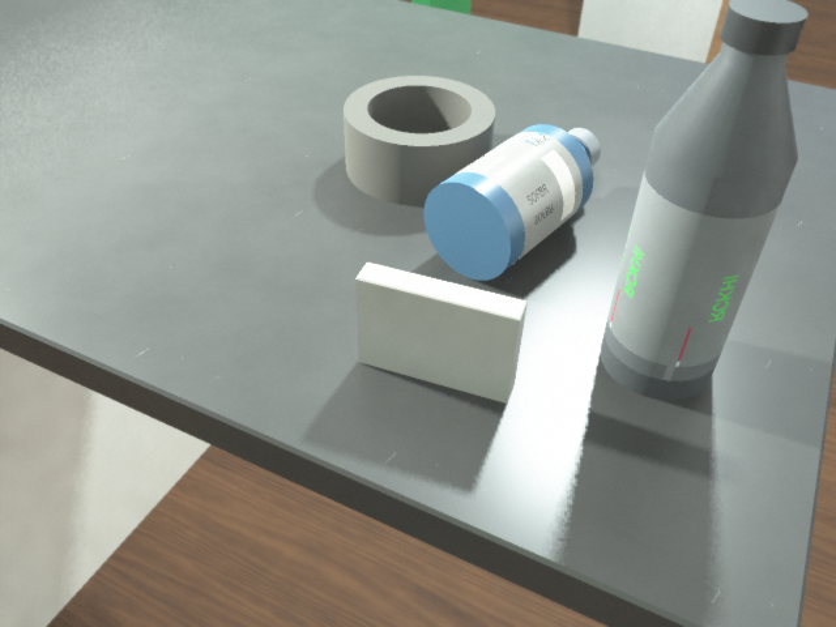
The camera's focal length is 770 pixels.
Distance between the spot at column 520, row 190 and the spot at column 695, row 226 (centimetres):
13.5 centimeters
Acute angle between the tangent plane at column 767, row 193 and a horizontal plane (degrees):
90 degrees
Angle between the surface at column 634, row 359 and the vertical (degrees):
0 degrees
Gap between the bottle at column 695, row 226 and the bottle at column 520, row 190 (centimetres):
6.5 centimeters
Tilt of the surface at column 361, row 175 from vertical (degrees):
0 degrees
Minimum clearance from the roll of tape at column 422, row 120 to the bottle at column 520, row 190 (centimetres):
1.9 centimeters
